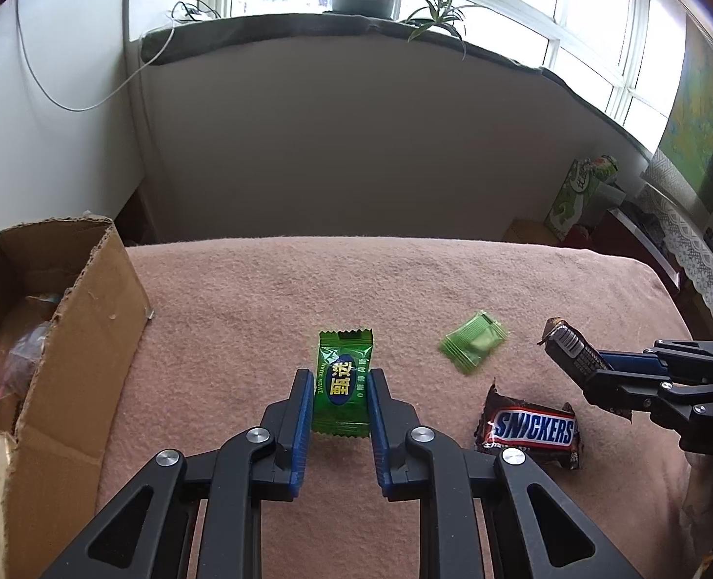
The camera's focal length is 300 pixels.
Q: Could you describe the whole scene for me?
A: Two black grippers with blue pads are working over a table covered in a pinkish-brown cloth, with small wrapped sweets on and above it. An open cardboard box stands on the left. Behind the table are a plain curved wall, some windows and a potted plant.
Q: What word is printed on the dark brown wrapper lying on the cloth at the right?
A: The wrapper has the word SNICKERS printed on it in large capital letters.
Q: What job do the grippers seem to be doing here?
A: Picking up wrapped sweets
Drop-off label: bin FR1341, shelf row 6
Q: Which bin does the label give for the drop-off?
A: Bin FR1341
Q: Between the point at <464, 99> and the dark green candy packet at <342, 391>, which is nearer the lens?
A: the dark green candy packet at <342, 391>
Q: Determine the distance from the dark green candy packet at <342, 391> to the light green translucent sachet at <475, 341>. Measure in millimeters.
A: 86 millimeters
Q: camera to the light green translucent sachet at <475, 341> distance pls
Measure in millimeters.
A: 160 millimeters
